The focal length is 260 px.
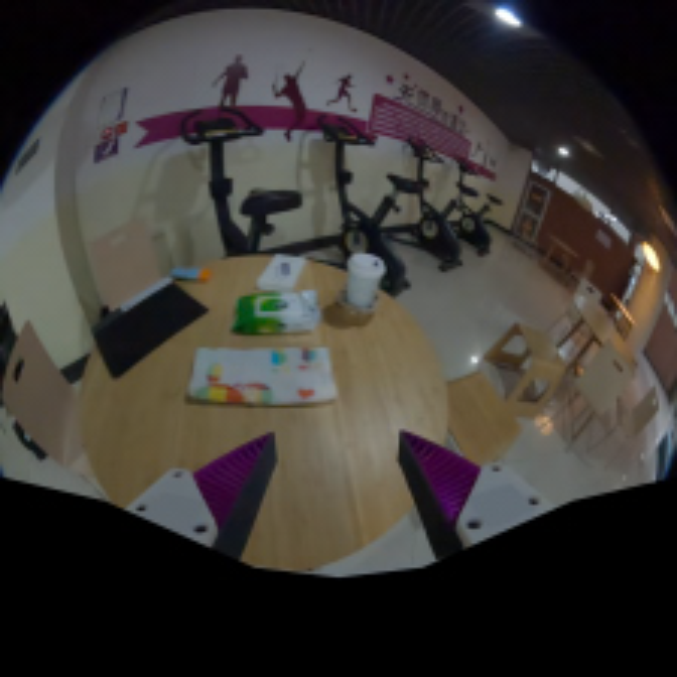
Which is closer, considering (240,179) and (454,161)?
(240,179)

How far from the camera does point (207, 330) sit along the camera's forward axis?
58.7 centimetres

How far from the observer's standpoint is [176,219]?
1.62 meters

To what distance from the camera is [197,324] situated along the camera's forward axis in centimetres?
59.6

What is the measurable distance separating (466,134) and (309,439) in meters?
5.08

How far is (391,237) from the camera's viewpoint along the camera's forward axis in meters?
3.37

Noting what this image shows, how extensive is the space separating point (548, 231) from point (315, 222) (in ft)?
21.16

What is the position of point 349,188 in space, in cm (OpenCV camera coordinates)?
(11.1, -161.8, 256.1)

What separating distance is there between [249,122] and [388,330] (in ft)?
5.37

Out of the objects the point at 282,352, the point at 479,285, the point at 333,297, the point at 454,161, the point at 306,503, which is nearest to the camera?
the point at 306,503

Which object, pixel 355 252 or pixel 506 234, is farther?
pixel 506 234

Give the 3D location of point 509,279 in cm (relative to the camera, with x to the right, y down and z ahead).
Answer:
(257.5, -87.6, 332.7)

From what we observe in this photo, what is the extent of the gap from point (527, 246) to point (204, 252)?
7381 mm

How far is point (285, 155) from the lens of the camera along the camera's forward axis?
1873 millimetres

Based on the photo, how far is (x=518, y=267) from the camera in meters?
3.89

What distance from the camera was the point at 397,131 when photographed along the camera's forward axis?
2358mm

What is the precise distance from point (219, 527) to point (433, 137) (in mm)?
4184

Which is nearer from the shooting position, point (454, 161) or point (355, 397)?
point (355, 397)

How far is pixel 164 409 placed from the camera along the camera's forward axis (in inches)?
16.41

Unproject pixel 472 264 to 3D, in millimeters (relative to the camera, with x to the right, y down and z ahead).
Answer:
(1959, -1067, 3412)

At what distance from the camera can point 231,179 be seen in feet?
4.40

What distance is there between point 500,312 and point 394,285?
1391mm

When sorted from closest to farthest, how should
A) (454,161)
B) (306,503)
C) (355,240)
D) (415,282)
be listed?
(306,503) < (355,240) < (415,282) < (454,161)
